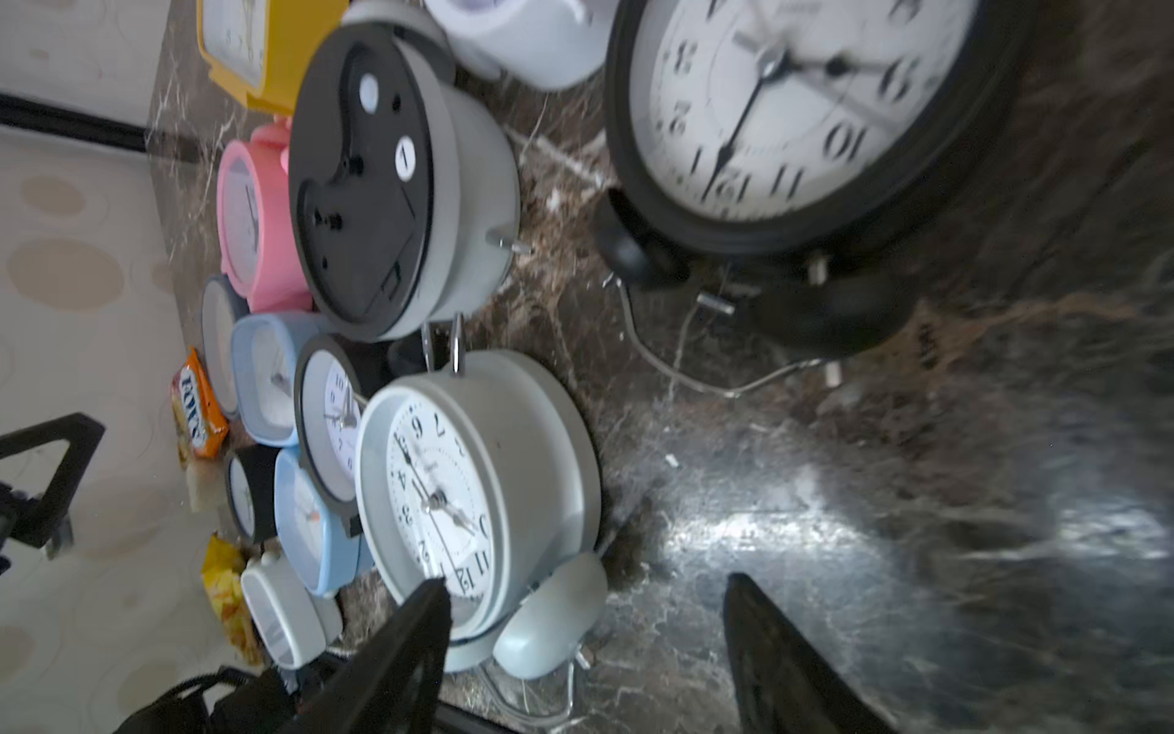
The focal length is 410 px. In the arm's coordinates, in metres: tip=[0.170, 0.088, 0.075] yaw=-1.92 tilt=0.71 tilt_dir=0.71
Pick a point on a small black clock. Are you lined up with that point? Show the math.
Small black clock: pixel (782, 109)
Spot straight below the gripper: (701, 490)
Gap right in the image ≈ 0.031 m
Gap up in the image ≈ 0.100 m
Image right, in the arm's axes = (cos(yaw), sin(yaw)) = (cos(-1.92), sin(-1.92)) = (-0.342, -0.940)
Image up, in the arm's axes = (-sin(yaw), cos(yaw)) = (0.940, -0.342)
Move = gap right × image right + gap up × image up = 0.031 × (-0.342, -0.940) + 0.100 × (0.940, -0.342) = (0.083, -0.063) m
New position = tip + move = (0.170, 0.088) + (0.083, -0.063) = (0.253, 0.025) m
Length of the move = √(0.083² + (-0.063)²) = 0.104 m
Lined up (within 0.02 m)? 0.104 ≥ 0.02, so no
